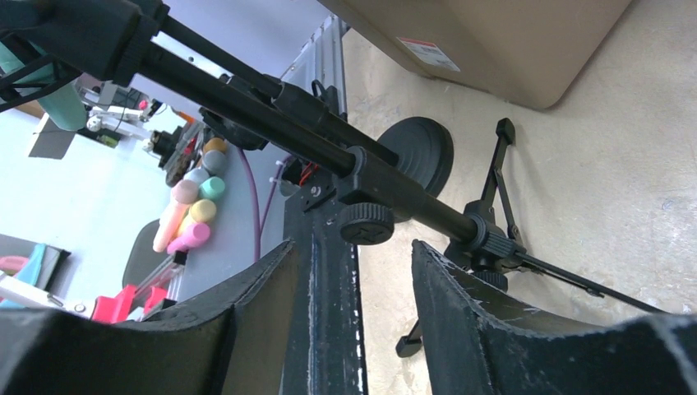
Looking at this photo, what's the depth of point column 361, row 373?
30.3 cm
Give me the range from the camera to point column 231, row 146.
81.5 cm
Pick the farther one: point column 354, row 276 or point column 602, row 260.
point column 354, row 276
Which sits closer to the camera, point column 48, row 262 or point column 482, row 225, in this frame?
point column 482, row 225
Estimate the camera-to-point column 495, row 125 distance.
29.6 cm
